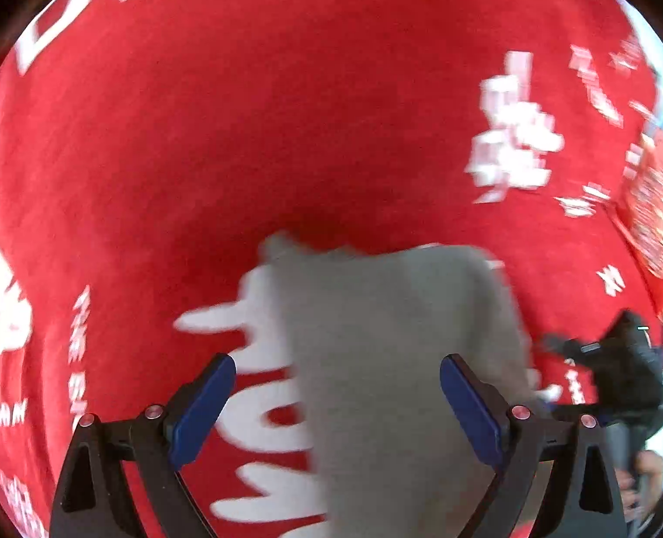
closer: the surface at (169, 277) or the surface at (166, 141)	surface at (166, 141)
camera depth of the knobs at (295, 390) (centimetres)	Not visible.
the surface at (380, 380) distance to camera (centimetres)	20.6
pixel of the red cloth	(204, 158)
